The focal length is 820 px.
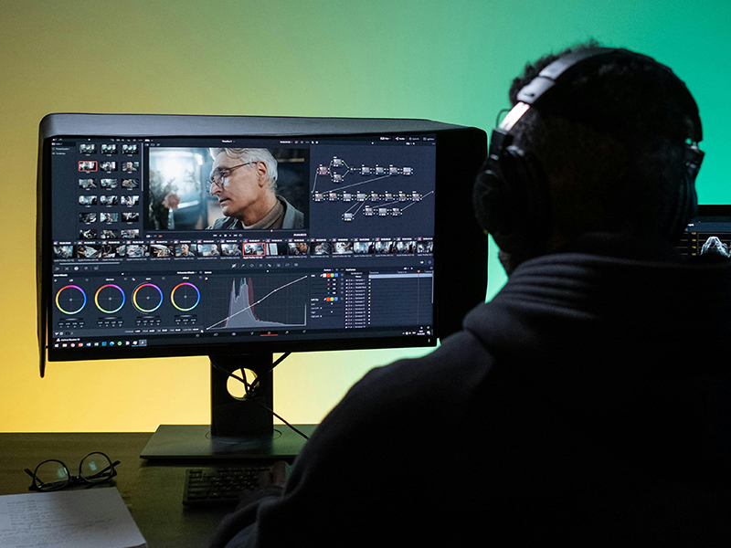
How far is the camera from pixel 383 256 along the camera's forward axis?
145 centimetres

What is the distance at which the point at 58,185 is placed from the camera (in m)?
1.34

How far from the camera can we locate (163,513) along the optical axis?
1175 millimetres

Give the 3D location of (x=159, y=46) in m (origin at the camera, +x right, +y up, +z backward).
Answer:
(-0.49, 0.54, -1.98)

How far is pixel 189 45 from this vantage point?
1981 mm

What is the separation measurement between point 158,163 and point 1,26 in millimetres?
861

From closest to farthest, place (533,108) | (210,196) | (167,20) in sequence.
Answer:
1. (533,108)
2. (210,196)
3. (167,20)

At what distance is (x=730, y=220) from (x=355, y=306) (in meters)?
0.67

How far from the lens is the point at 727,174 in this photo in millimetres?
2034

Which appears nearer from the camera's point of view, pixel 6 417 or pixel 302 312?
pixel 302 312

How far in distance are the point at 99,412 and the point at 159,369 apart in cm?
18

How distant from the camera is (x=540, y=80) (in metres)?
0.70

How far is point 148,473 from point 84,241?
1.27 ft

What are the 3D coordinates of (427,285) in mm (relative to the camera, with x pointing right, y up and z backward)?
(111, -20, -1475)

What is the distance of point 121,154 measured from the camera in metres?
1.35

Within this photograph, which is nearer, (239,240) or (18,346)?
(239,240)

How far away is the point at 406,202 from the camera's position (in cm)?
146

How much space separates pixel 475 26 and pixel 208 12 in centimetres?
64

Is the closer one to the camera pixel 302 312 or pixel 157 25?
pixel 302 312

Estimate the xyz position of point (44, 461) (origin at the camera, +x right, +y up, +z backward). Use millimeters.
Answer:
(-512, -300, -1345)

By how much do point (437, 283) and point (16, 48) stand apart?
3.85ft

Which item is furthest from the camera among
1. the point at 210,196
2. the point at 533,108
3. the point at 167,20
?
the point at 167,20

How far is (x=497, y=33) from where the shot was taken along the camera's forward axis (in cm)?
201
